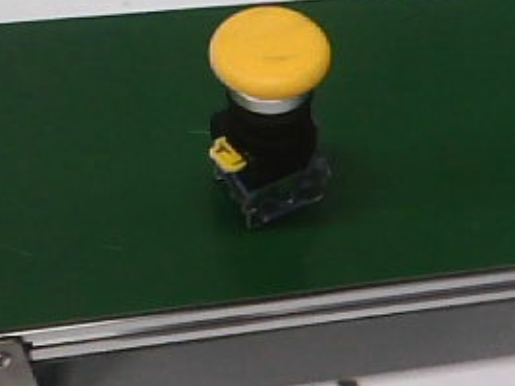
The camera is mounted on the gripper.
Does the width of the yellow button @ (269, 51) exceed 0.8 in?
yes
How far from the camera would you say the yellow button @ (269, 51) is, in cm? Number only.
29.8
